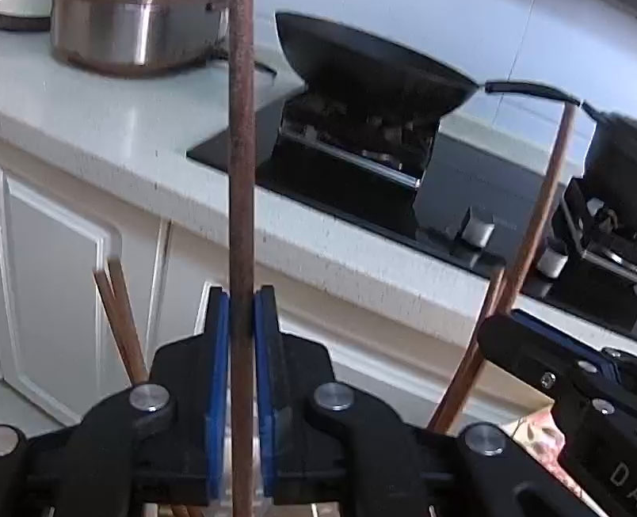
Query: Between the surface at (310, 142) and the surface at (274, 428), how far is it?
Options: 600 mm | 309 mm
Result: 600 mm
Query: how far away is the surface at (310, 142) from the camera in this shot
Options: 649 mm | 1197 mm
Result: 649 mm
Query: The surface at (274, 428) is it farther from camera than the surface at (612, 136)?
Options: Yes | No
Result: No
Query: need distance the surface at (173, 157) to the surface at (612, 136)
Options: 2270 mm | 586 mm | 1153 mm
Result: 586 mm
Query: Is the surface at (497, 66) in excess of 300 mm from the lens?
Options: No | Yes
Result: Yes
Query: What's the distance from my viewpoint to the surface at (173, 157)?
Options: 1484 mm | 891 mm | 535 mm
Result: 535 mm
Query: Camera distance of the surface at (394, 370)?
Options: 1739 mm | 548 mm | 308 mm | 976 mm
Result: 548 mm
